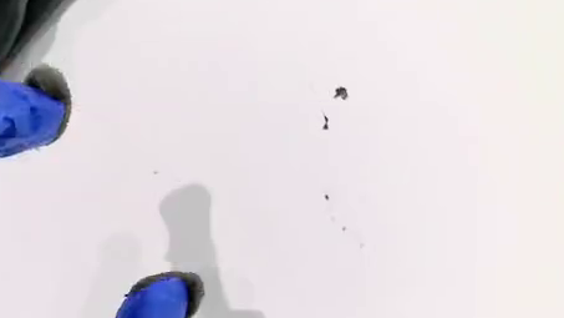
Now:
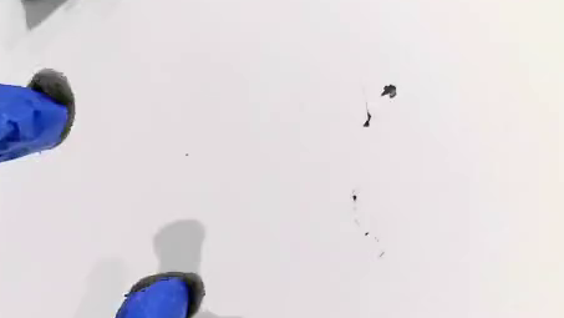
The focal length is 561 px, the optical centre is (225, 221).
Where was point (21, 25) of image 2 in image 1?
hidden
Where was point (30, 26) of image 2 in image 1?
hidden
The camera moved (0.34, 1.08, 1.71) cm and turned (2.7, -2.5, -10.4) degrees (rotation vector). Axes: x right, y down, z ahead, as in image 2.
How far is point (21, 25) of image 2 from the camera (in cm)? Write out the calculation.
Same point in image 1: hidden, so can't triangulate
Depth by eye ≈ 23.5 cm
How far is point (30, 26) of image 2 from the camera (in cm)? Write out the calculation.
Same point in image 1: hidden, so can't triangulate
Depth by eye ≈ 23.1 cm
